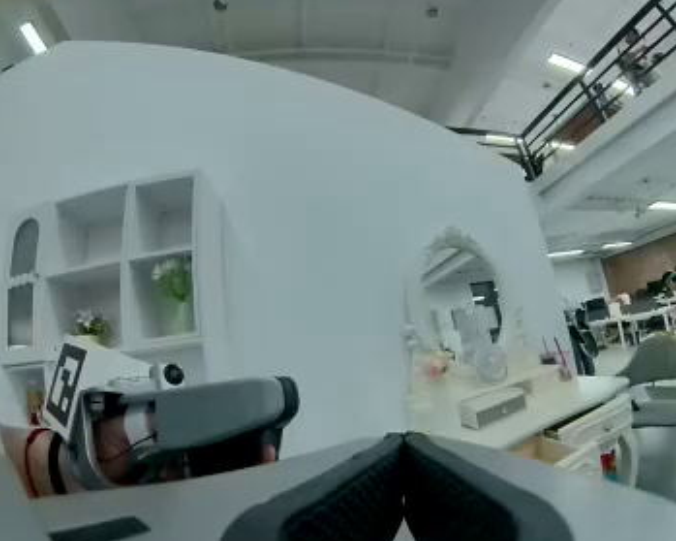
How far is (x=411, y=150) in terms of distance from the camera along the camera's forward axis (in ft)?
4.885

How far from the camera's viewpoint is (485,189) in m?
1.445

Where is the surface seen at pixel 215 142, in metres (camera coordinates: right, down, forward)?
(-0.617, -0.627, 1.398)

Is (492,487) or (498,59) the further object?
(498,59)

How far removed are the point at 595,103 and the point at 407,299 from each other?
343.3cm

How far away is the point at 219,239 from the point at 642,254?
7456mm

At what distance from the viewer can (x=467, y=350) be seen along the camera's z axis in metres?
1.245

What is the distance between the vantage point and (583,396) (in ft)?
2.651

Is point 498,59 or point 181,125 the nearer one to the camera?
point 181,125

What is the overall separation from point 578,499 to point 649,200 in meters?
5.782

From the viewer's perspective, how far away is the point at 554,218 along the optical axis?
3612mm

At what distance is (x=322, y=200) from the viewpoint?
1369 mm

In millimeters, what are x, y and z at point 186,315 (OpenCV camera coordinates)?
(-555, 155, 1043)

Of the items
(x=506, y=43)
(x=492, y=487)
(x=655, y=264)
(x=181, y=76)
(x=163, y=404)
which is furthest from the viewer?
(x=655, y=264)

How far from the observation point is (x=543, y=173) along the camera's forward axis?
10.260 feet

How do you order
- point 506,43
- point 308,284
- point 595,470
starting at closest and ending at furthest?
1. point 595,470
2. point 308,284
3. point 506,43

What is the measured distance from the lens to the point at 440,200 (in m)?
1.411

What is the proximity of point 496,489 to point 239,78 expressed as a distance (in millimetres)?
1965

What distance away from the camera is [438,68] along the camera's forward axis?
4.404 metres

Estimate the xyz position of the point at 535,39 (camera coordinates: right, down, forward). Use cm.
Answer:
(285.7, -374.6, 326.1)

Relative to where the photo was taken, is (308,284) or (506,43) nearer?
(308,284)

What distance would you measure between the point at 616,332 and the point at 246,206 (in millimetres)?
7167

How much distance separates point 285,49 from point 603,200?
550.7cm
